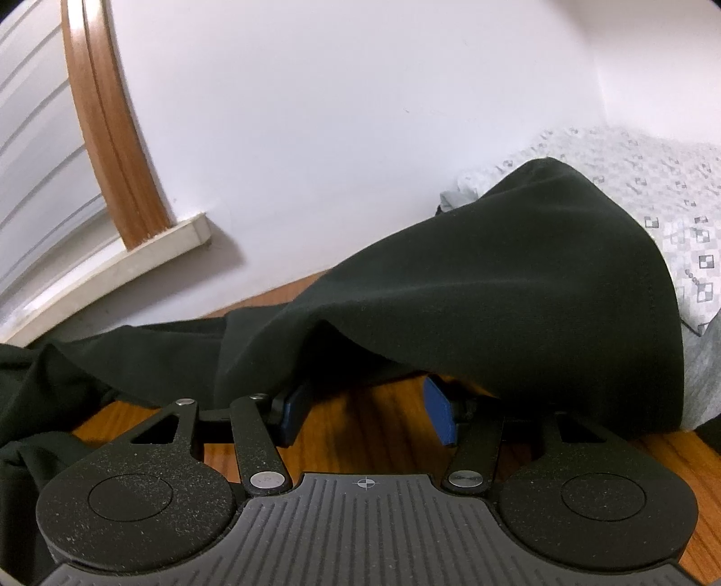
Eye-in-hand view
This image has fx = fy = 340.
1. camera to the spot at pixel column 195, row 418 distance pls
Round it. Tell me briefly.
It's roughly 0.08 m from the lens.
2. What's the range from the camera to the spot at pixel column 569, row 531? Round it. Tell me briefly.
The spot at pixel column 569, row 531 sits about 0.04 m away.
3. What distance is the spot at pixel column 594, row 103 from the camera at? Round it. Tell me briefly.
The spot at pixel column 594, row 103 sits about 0.30 m away.
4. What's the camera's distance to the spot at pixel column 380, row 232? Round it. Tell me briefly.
Its depth is about 0.32 m.
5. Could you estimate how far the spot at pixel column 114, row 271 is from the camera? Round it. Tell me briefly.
Approximately 0.28 m.
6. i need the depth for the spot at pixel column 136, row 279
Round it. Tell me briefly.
0.31 m from the camera.
